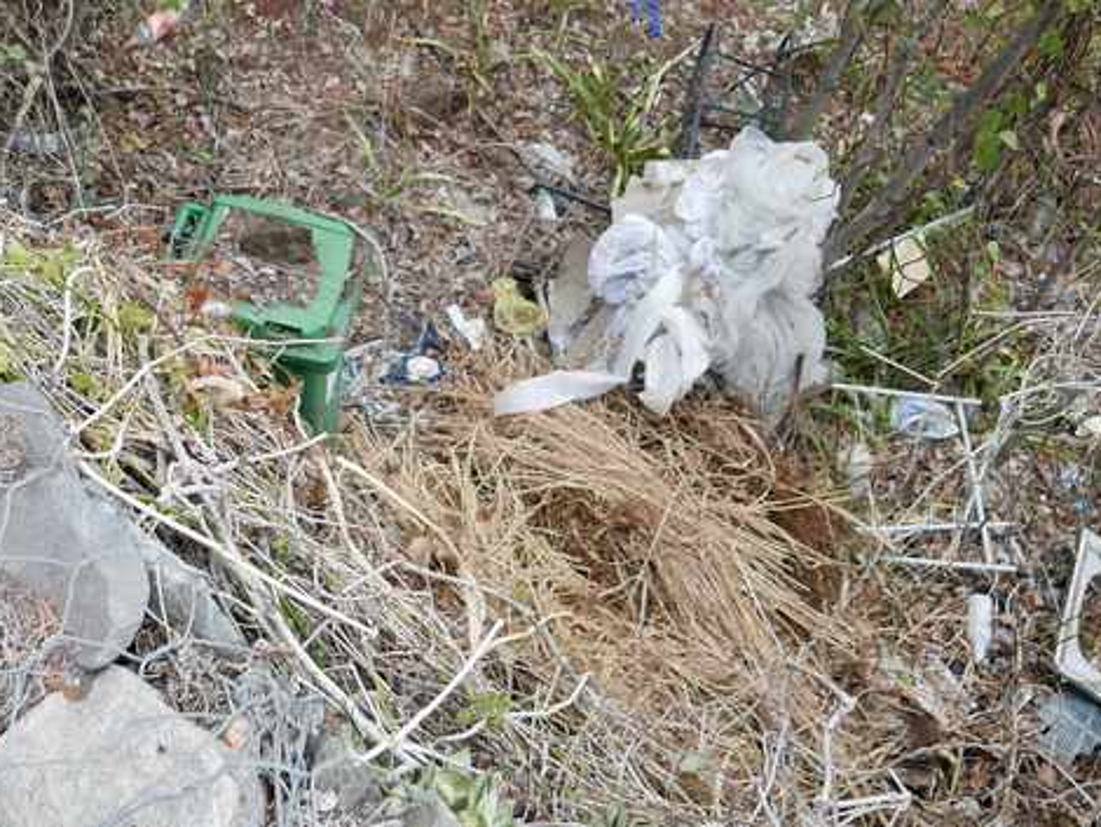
### the depth at the crumpled white plastic near (706, 282)? (Unit: m) Just the number.
2.70

### Check the length of the crumpled white plastic near (706, 282). (Unit: m) Just the number.
0.62

